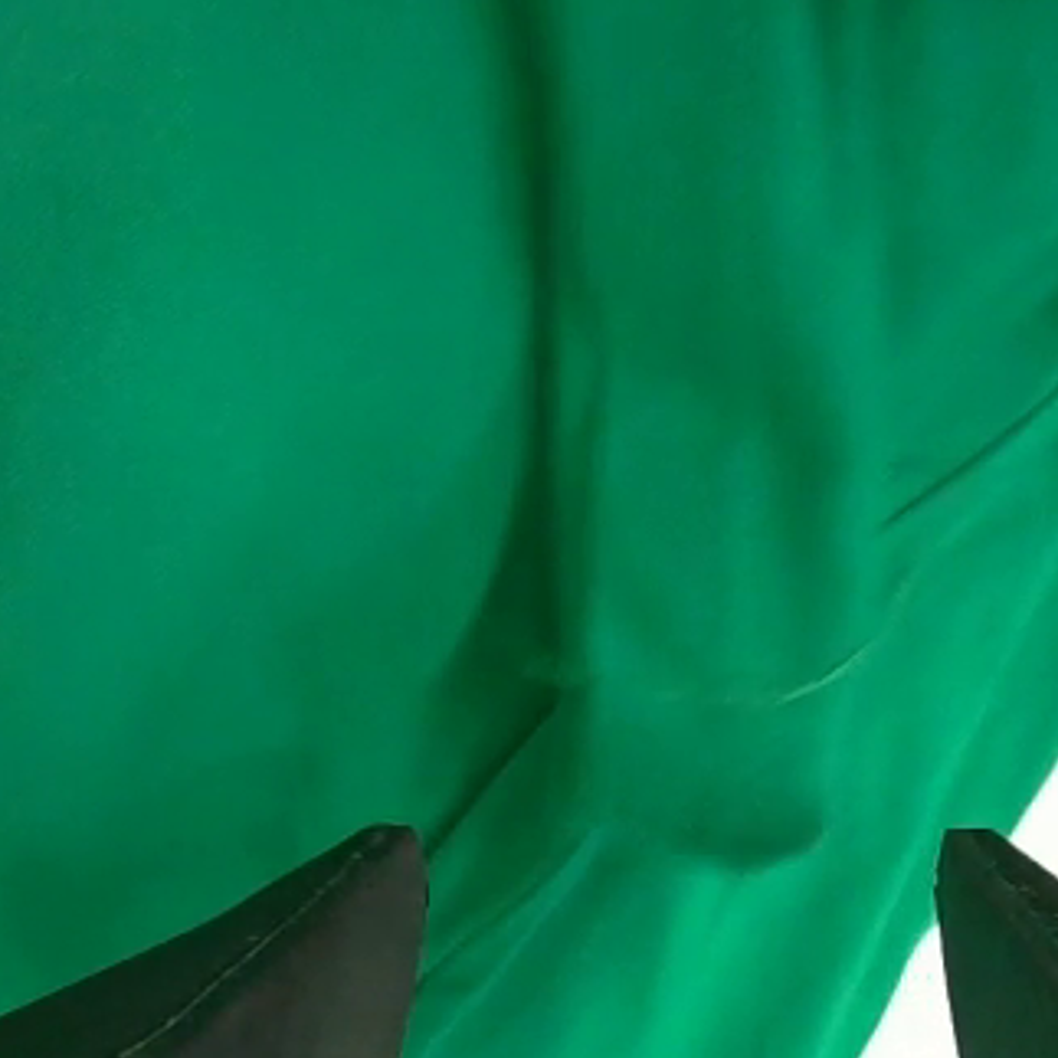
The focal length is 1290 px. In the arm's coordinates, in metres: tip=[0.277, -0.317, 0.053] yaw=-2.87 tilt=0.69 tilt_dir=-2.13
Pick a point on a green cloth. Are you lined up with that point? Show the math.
Green cloth: at (610, 401)
Going straight down, the gripper lands at: (512, 708)
Error right in the image ≈ 0.016 m
Error up in the image ≈ 0.043 m
Image right, in the arm's axes = (cos(yaw), sin(yaw)) = (cos(-2.87), sin(-2.87)) = (-0.963, -0.268)
Image up, in the arm's axes = (-sin(yaw), cos(yaw)) = (0.268, -0.963)
Move = error right * image right + error up * image up = 0.016 * (-0.963, -0.268) + 0.043 * (0.268, -0.963) = (-0.004, -0.046) m
Target = tip + move = (0.277, -0.317) + (-0.004, -0.046) = (0.273, -0.363) m
Length of the move = sqrt((-0.004)^2 + (-0.046)^2) = 0.046 m
Lined up (within 0.02 m)? 0.046 >= 0.02, so no
